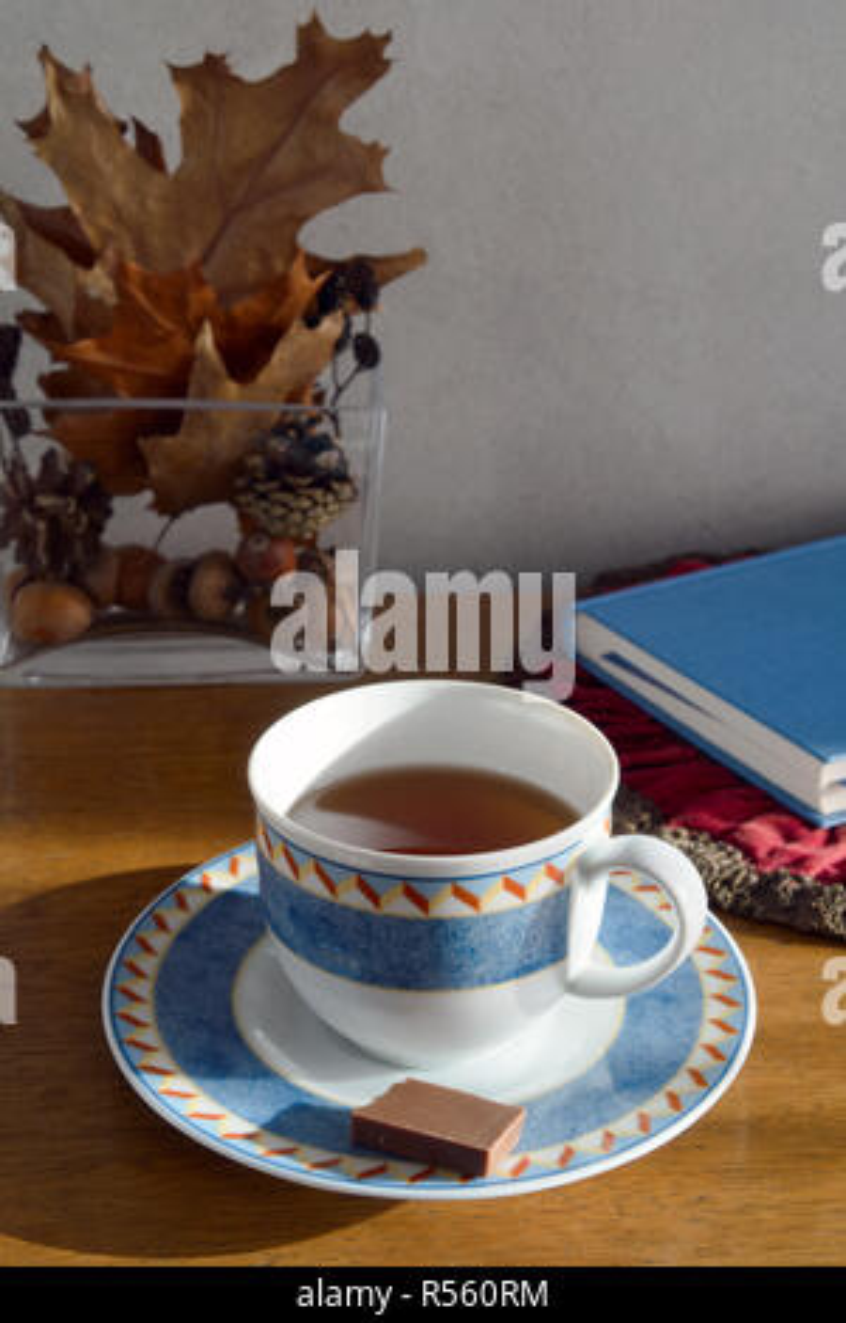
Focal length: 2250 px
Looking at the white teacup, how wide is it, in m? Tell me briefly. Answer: About 0.091 m, judging by the image.
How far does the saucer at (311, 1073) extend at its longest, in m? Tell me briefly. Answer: I'd say 0.152 m.
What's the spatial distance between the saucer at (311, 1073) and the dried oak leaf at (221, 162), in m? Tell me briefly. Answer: It comes to 0.311 m.
